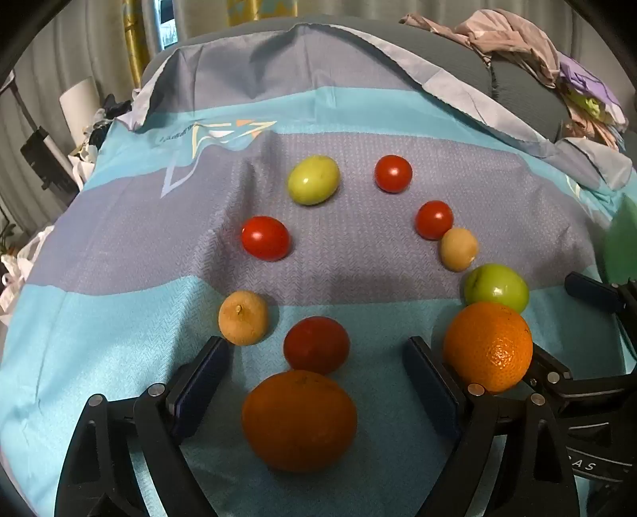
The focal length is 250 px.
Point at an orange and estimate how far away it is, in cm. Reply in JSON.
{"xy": [298, 420], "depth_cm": 6.6}
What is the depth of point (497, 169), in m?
0.184
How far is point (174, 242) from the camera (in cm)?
15.4
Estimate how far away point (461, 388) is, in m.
0.069
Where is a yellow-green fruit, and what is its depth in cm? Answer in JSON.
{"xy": [313, 180], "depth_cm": 15.3}
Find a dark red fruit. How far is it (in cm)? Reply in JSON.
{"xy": [316, 343], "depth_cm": 9.6}
